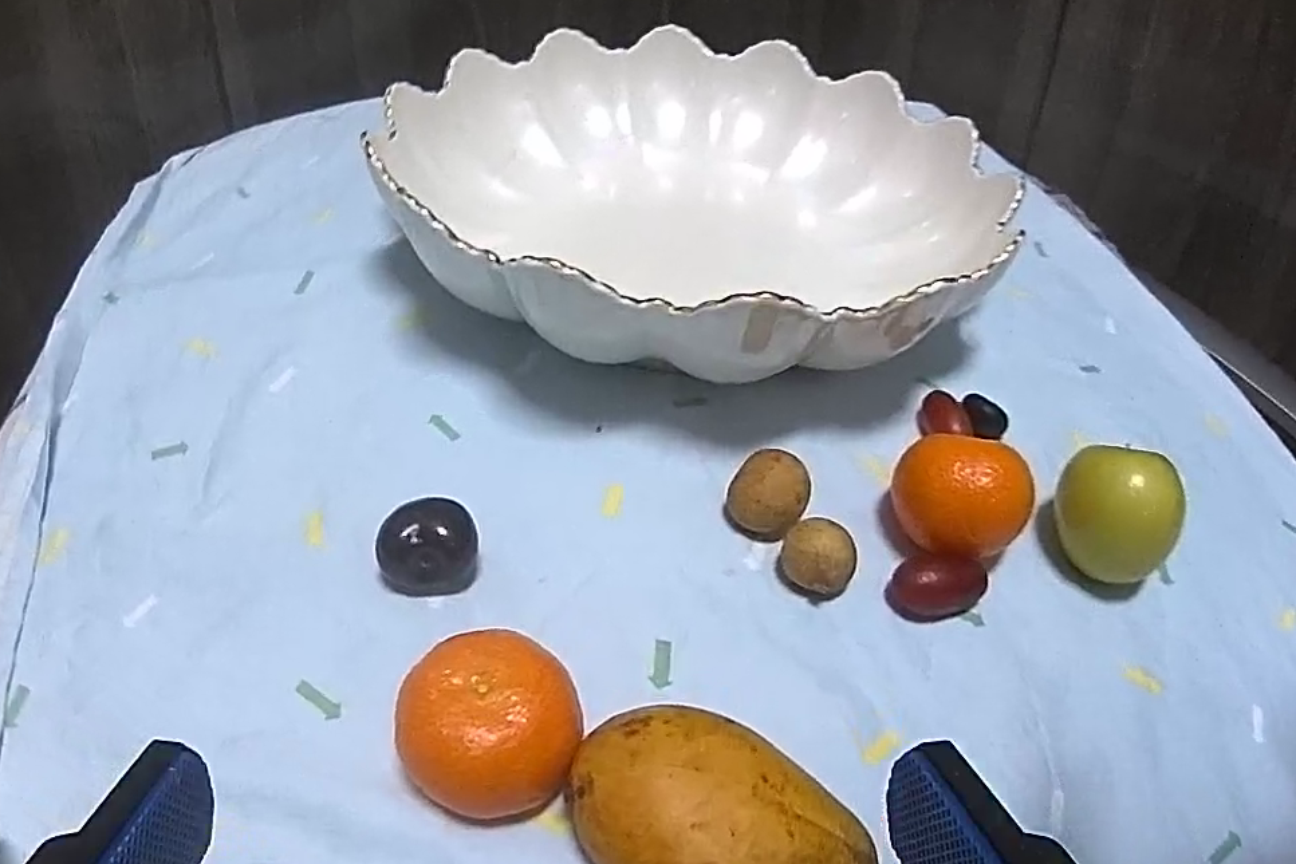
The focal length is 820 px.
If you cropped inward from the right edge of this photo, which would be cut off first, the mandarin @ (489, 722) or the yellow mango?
the yellow mango
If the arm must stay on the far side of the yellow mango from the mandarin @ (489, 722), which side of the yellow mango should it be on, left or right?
right
